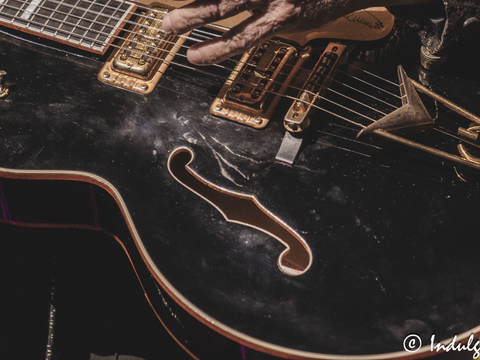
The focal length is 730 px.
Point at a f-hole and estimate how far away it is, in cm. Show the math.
Pixel: (244, 214)
Edge pixels: (169, 157), (312, 263)
Apparent size = √((312 − 169)² + (263 − 157)²) = 178 px
True size ≈ 15.4 cm
Depth = focal length × true size ÷ apparent size = 730 × 15.4 ÷ 178 = 63.2 cm
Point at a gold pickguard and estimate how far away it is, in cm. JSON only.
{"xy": [334, 28], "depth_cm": 70.8}
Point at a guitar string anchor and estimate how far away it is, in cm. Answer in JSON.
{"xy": [425, 123], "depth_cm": 63.2}
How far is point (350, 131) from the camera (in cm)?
65.7
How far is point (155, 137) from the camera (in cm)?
66.6
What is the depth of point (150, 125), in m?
0.673
